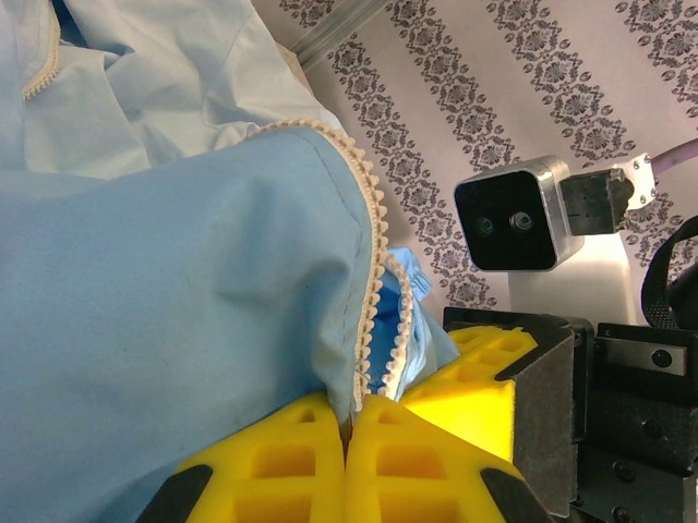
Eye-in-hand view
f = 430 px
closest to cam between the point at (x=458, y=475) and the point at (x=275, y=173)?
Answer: point at (x=458, y=475)
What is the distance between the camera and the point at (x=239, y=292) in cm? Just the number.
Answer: 8.7
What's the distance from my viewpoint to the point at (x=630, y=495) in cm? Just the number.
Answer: 14.1
